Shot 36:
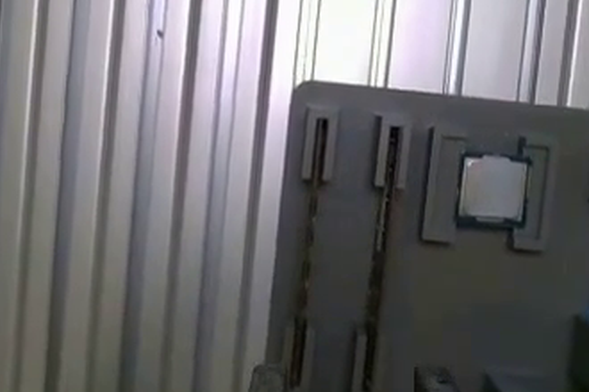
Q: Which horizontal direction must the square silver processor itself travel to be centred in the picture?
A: left
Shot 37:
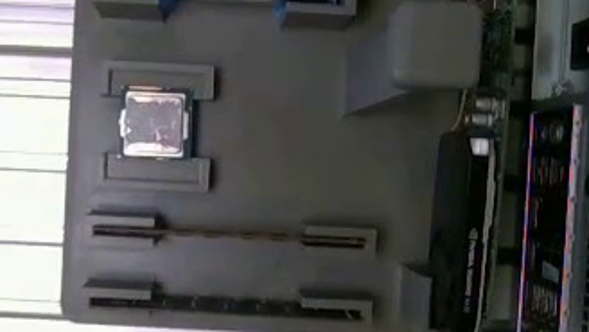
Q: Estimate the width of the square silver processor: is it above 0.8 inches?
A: yes
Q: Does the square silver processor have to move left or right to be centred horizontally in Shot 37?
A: right
